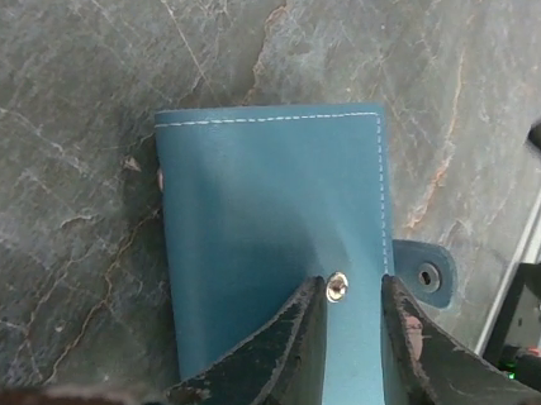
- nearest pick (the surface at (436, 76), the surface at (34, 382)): The surface at (34, 382).
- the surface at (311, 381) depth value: 4 inches.
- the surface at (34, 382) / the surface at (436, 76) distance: 8 inches.
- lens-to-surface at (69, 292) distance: 5 inches.
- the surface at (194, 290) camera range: 5 inches.
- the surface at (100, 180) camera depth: 5 inches.
